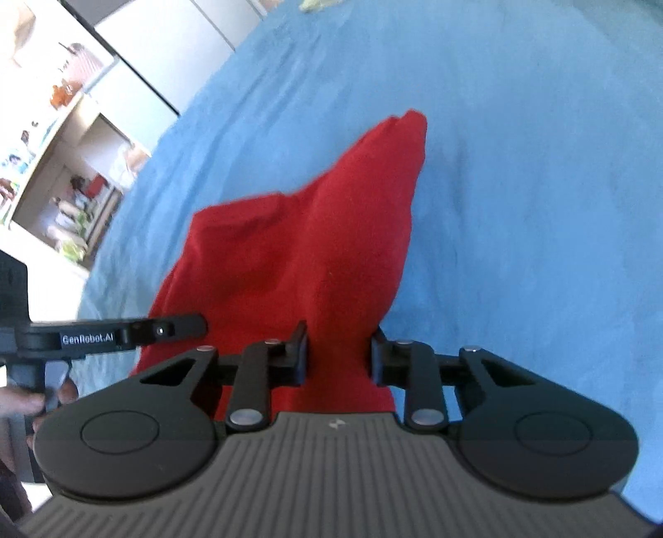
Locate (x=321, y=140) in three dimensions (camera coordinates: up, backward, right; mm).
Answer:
(113, -279, -13)

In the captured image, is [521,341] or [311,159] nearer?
[521,341]

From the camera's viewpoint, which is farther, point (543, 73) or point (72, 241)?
point (72, 241)

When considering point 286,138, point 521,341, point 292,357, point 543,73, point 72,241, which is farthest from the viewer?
point 72,241

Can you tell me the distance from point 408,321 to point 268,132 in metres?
0.281

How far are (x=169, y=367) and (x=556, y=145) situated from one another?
0.845 feet

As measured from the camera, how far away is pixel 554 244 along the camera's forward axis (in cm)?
14.8

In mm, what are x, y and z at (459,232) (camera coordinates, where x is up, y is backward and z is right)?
(16, -183, 79)

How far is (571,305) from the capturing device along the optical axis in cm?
13.1

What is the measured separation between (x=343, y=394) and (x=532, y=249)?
13.4 cm

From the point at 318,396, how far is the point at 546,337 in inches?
4.82

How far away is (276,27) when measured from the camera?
0.760 m

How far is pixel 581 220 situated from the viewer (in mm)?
145

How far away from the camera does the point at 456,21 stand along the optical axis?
0.314 metres

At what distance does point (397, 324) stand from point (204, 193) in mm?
274

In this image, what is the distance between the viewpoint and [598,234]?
13.5 centimetres

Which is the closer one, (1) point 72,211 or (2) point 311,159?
(2) point 311,159

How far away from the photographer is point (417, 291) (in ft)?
0.604

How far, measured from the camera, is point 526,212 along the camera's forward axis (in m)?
0.166

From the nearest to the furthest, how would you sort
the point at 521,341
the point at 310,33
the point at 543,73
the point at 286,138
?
the point at 521,341 < the point at 543,73 < the point at 286,138 < the point at 310,33

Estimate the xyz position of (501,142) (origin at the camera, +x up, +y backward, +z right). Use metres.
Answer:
(0.086, -0.193, 0.124)

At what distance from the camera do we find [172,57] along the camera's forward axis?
0.808m
